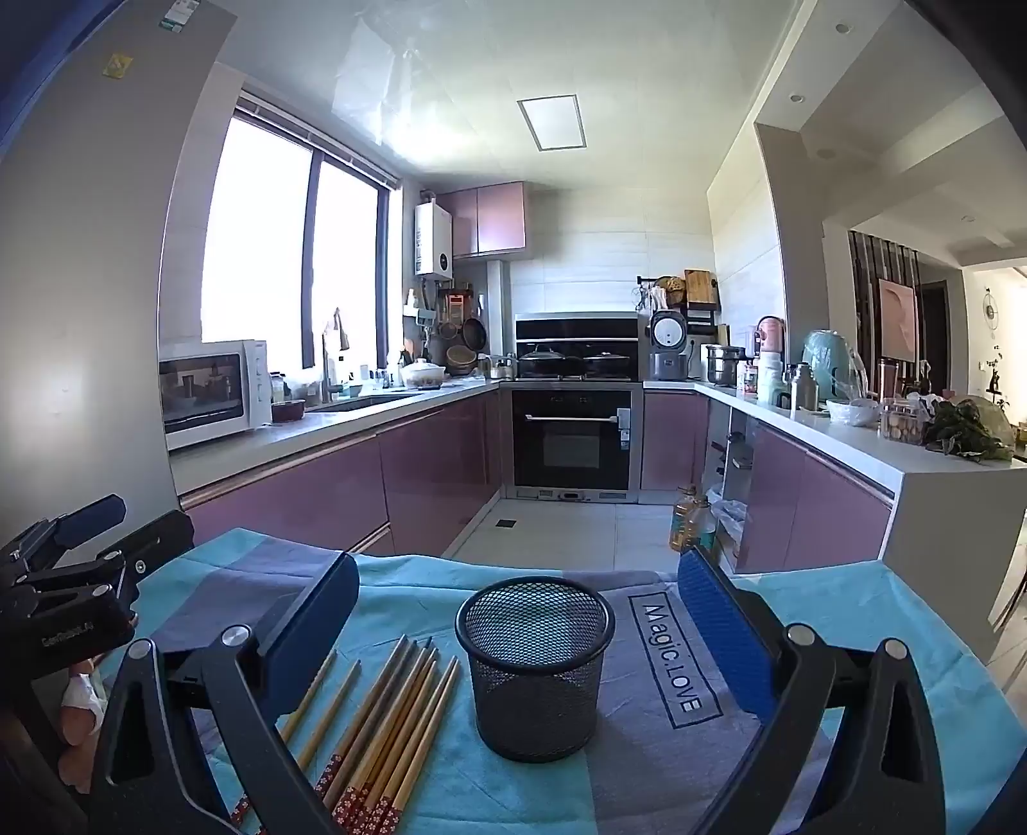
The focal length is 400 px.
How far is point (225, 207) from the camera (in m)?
1.051
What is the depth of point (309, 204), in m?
1.541
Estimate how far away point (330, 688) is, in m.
0.241
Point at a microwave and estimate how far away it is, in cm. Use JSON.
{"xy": [215, 386], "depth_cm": 77.4}
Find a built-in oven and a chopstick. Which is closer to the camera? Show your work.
Built-in oven: at (576, 433), depth: about 248.6 cm
Chopstick: at (287, 735), depth: about 18.6 cm
Depths: 18.6 < 248.6
Closer to the camera: chopstick
